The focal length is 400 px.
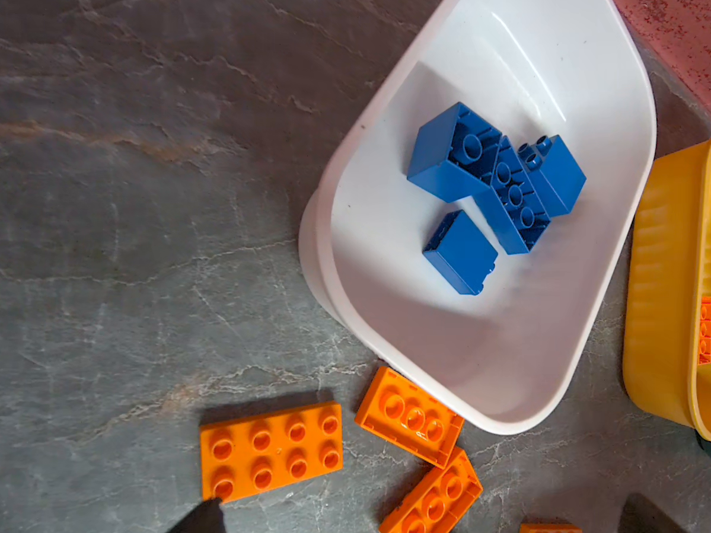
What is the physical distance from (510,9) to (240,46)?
172 mm

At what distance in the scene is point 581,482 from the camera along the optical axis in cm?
29.5

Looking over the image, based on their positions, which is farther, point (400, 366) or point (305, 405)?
point (305, 405)

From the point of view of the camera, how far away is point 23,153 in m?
0.174

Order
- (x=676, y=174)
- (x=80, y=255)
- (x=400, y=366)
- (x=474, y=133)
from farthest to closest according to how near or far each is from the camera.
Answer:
(x=676, y=174), (x=474, y=133), (x=80, y=255), (x=400, y=366)

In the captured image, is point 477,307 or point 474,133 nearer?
point 474,133

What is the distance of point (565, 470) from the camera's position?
288mm

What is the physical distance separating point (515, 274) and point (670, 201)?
0.543ft

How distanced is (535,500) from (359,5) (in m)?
0.328

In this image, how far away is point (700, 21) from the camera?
0.351 meters

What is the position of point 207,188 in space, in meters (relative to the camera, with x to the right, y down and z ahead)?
(-0.065, -0.032, 0.198)

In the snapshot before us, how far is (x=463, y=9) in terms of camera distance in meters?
0.254

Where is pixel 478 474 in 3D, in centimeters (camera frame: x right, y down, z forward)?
(8.3, 13.1, 25.3)

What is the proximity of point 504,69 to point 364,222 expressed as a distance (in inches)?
6.03

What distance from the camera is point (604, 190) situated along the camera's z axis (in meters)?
0.254

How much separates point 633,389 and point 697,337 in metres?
0.072

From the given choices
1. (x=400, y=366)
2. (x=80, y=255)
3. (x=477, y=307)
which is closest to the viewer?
(x=400, y=366)

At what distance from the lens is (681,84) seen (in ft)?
1.380

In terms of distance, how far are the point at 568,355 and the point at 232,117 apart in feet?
0.677

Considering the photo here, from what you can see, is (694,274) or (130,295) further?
(694,274)

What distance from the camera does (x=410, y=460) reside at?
232 millimetres

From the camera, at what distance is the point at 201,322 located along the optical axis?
19.4cm

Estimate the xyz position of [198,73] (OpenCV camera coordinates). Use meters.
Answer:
(-0.068, -0.080, 0.200)
